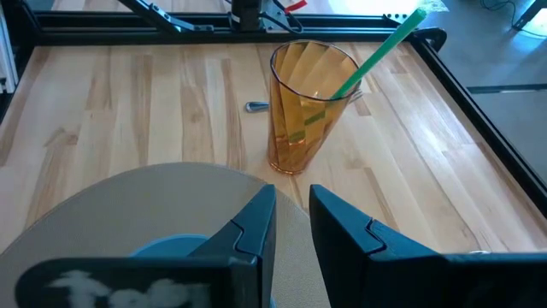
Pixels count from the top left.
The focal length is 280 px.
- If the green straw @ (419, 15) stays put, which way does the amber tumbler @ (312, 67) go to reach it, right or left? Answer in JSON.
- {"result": "right"}
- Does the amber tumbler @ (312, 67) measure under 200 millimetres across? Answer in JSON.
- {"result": true}
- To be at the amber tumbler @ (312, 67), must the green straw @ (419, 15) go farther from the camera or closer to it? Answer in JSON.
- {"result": "farther"}
